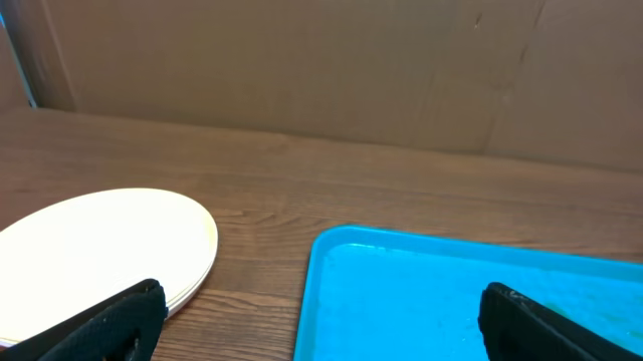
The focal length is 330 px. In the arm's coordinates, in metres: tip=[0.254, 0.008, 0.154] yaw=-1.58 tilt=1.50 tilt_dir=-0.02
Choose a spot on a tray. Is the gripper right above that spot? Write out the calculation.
Tray: at (396, 282)
Going straight down, the gripper lands: below the picture
Offset right in the picture ≈ 0.093 m
Offset up in the picture ≈ 0.163 m
Picture right, in the arm's axes = (cos(yaw), sin(yaw)) = (cos(-1.58), sin(-1.58)) = (-0.009, -1.000)
Picture up, in the arm's axes = (-sin(yaw), cos(yaw)) = (1.000, -0.009)
Move = offset right × picture right + offset up × picture up = 0.093 × (-0.009, -1.000) + 0.163 × (1.000, -0.009) = (0.162, -0.094) m
Target = tip + move = (0.254, 0.008) + (0.162, -0.094) = (0.416, -0.086) m
Distance to move = √(0.162² + (-0.094)²) = 0.187 m
Lined up (within 0.02 m)? 0.187 ≥ 0.02, so no
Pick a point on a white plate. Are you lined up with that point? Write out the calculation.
White plate: at (117, 237)
Going straight down, the gripper lands: below the picture
Offset right in the picture ≈ -0.194 m
Offset up in the picture ≈ 0.192 m
Picture right, in the arm's axes = (cos(yaw), sin(yaw)) = (cos(-1.58), sin(-1.58)) = (-0.009, -1.000)
Picture up, in the arm's axes = (-sin(yaw), cos(yaw)) = (1.000, -0.009)
Move = offset right × picture right + offset up × picture up = -0.194 × (-0.009, -1.000) + 0.192 × (1.000, -0.009) = (0.194, 0.192) m
Target = tip + move = (0.254, 0.008) + (0.194, 0.192) = (0.448, 0.200) m
Distance to move = √(0.194² + 0.192²) = 0.273 m
Lined up (within 0.02 m)? 0.273 ≥ 0.02, so no
